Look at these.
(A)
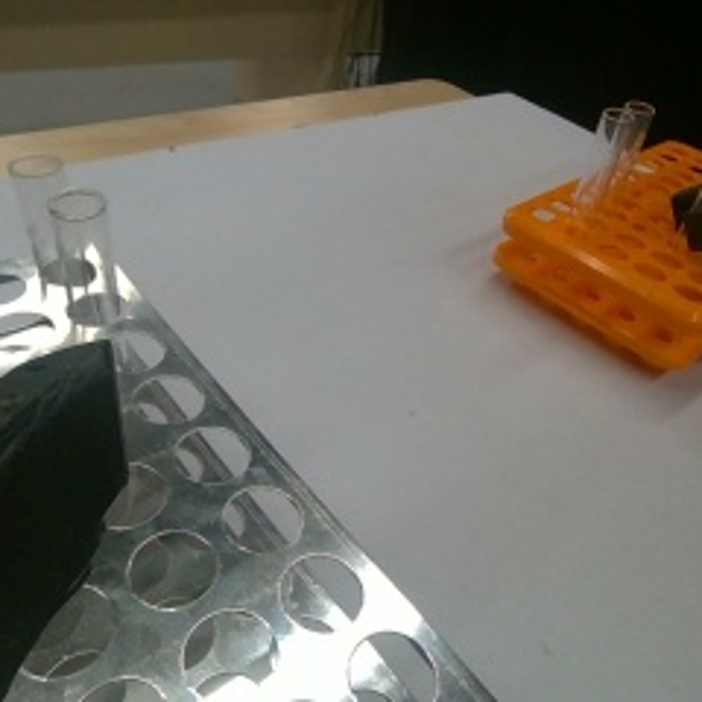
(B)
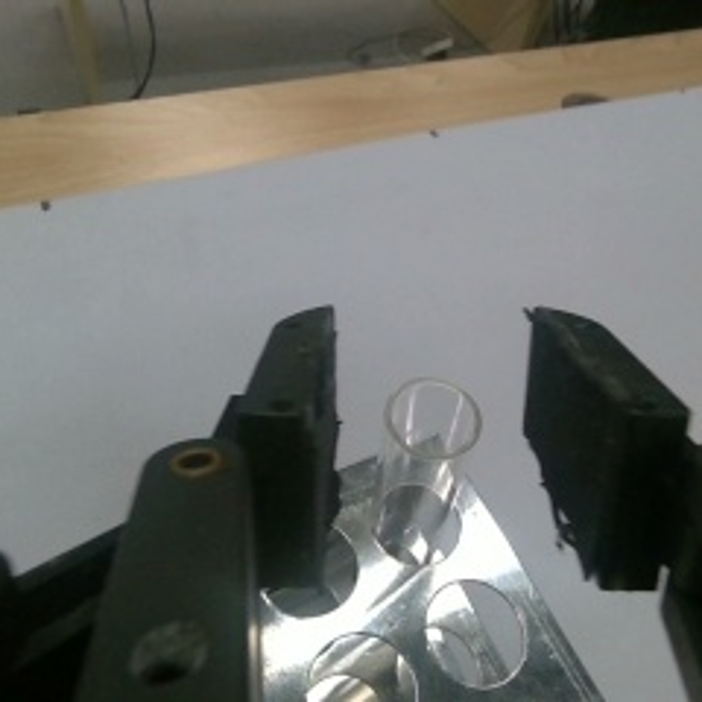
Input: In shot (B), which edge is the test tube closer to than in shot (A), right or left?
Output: right
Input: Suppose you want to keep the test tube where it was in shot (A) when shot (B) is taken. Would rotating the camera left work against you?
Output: yes
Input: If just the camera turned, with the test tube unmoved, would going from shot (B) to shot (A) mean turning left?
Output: no
